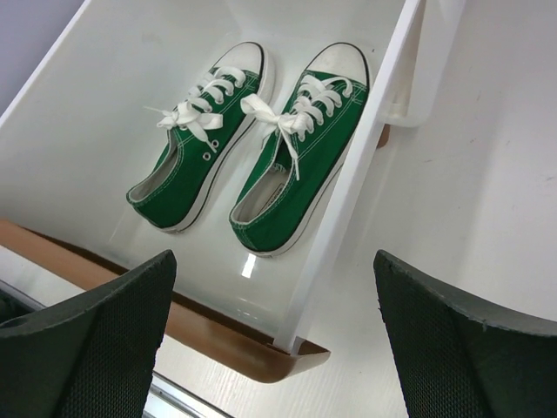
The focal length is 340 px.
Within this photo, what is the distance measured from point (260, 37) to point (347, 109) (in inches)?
8.03

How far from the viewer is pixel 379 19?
382mm

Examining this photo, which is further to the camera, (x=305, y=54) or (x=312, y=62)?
(x=305, y=54)

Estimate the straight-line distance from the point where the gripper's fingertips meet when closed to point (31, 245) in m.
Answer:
0.166

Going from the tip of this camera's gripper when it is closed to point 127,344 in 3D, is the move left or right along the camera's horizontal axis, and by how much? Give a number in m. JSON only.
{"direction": "left", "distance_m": 0.043}

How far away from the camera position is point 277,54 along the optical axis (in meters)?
0.449

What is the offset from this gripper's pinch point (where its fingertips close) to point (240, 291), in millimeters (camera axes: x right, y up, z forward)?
(-35, -62, 196)

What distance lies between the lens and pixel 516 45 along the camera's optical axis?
478mm

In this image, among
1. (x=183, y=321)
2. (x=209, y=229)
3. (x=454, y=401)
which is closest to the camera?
(x=454, y=401)

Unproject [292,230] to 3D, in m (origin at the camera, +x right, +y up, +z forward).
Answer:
(0.015, -0.019, 0.320)

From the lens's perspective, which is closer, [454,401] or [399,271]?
[454,401]

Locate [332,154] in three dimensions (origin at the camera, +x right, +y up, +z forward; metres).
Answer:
(0.055, 0.055, 0.337)

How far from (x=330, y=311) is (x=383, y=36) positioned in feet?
1.087

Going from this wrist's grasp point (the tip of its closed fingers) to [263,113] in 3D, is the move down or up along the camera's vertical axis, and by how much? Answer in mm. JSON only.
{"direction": "up", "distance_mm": 106}

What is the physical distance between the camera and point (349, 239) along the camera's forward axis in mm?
430

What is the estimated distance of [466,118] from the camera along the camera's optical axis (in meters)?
0.454

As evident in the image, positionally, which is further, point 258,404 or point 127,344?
point 258,404

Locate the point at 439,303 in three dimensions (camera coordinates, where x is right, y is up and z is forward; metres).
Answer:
(0.042, -0.024, 0.088)

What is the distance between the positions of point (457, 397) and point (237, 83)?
366 millimetres

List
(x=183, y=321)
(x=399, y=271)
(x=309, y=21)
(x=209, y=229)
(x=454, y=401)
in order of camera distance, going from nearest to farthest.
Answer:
1. (x=454, y=401)
2. (x=399, y=271)
3. (x=183, y=321)
4. (x=209, y=229)
5. (x=309, y=21)

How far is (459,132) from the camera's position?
449mm

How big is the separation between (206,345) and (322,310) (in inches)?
10.58

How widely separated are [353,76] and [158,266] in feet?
1.020

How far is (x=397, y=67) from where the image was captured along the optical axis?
226mm

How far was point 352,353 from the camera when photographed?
14.97 inches

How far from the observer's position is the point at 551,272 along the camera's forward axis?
1.194 feet

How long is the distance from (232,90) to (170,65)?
10.3cm
